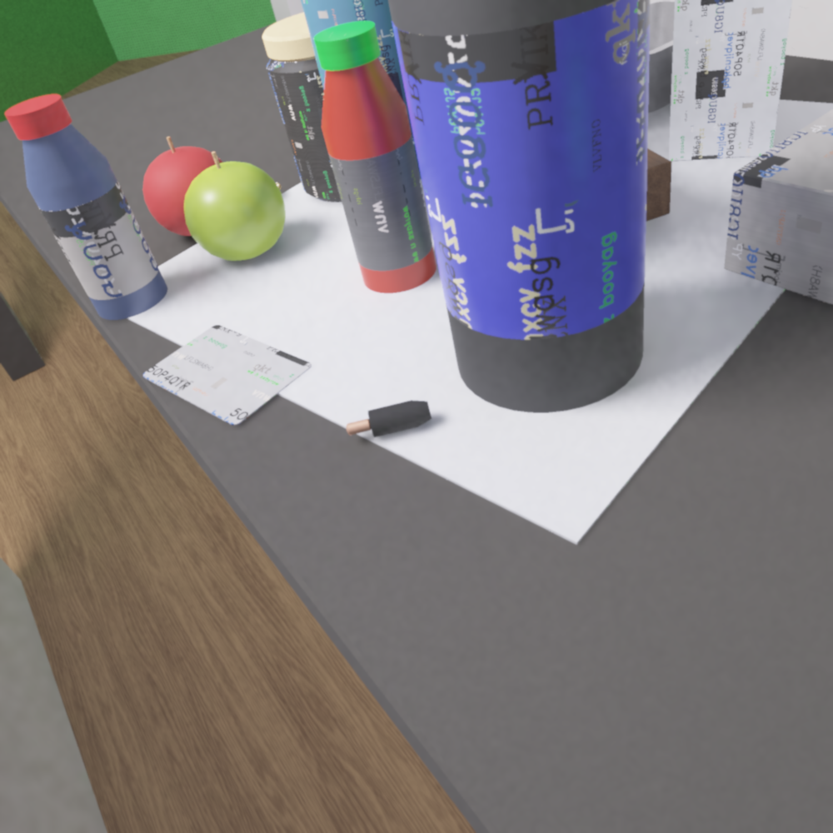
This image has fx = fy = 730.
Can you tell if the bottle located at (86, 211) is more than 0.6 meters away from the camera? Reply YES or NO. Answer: NO
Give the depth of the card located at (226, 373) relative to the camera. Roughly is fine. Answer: 0.39 meters
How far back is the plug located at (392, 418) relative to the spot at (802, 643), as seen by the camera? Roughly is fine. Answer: 0.10 meters
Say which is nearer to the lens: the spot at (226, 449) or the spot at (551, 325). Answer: The spot at (551, 325)
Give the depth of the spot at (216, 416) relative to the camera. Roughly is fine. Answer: 0.36 meters
